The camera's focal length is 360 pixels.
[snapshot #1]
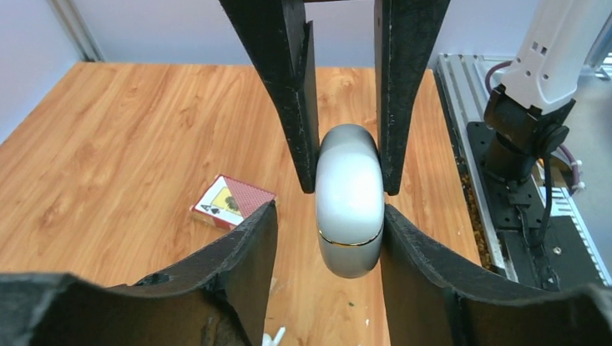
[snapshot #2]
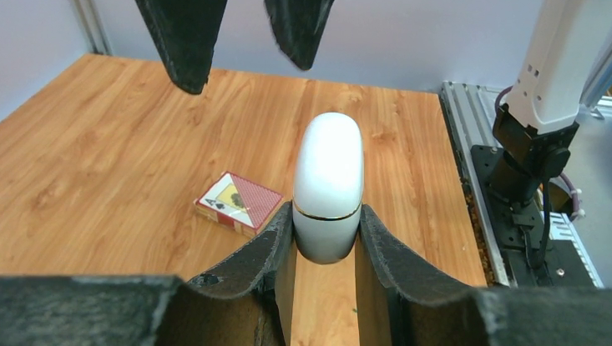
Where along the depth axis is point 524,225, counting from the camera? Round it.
46 cm

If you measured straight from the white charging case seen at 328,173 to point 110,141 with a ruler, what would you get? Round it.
54 cm

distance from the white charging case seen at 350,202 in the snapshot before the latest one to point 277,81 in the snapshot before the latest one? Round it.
4 cm

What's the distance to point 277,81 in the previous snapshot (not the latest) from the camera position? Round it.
11 cm

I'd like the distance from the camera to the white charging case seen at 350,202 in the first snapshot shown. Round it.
11 cm

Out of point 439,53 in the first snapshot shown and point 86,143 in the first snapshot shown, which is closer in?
point 86,143 in the first snapshot shown

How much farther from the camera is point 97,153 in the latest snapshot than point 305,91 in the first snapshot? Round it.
43 cm

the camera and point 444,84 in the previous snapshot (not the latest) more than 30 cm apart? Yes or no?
yes

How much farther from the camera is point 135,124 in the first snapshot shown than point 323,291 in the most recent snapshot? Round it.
21 cm

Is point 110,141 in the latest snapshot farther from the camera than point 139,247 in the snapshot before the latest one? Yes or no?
yes

